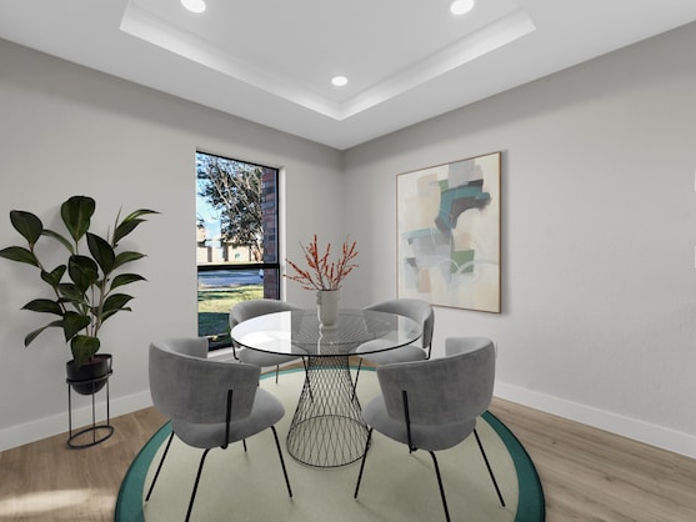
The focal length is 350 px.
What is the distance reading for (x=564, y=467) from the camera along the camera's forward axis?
2089 mm

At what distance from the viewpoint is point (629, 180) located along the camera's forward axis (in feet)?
7.97

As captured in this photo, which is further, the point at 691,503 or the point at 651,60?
the point at 651,60

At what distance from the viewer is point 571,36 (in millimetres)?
2290

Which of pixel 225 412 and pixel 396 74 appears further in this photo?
pixel 396 74

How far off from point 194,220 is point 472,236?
2514 millimetres

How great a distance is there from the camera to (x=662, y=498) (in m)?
1.84

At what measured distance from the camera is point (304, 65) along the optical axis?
2.84 meters

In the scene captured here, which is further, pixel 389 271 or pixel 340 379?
pixel 389 271

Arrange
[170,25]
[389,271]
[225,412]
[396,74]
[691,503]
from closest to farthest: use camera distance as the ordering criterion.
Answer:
[225,412] < [691,503] < [170,25] < [396,74] < [389,271]

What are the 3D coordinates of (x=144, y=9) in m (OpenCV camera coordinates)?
(-1.28, -1.58, 2.17)

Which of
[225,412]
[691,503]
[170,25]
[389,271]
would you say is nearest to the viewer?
[225,412]

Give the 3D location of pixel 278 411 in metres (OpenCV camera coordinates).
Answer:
(-0.35, 0.74, 1.74)

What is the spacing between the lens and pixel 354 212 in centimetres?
441

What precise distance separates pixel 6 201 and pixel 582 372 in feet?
13.5

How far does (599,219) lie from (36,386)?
4.06m

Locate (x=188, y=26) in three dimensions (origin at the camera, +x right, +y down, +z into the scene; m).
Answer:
(-1.08, -1.58, 2.34)

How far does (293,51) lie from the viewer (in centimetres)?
265

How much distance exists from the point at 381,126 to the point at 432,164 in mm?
694

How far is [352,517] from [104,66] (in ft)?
10.8

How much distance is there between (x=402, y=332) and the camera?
2.12 m

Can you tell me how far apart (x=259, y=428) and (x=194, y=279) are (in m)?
1.91

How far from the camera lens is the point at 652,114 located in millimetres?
2333
